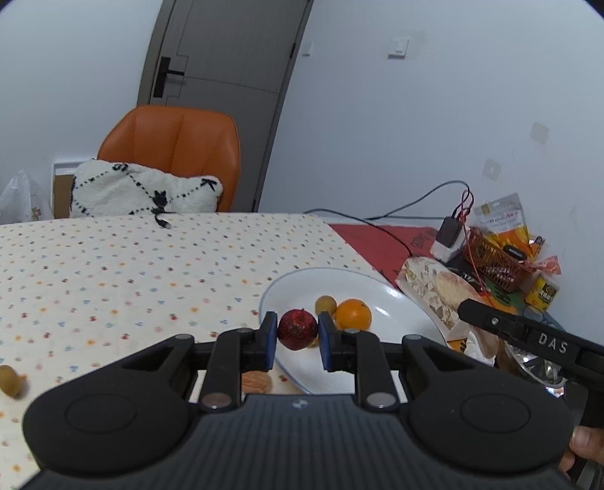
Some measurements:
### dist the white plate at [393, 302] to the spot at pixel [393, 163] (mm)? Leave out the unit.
792

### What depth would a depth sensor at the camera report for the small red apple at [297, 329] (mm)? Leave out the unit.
134

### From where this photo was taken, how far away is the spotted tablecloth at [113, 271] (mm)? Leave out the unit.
283

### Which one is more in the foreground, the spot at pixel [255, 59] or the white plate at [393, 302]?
white plate at [393, 302]

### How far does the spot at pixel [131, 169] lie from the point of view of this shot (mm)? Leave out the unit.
658

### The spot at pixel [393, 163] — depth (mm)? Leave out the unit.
974

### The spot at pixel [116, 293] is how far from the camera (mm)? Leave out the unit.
257

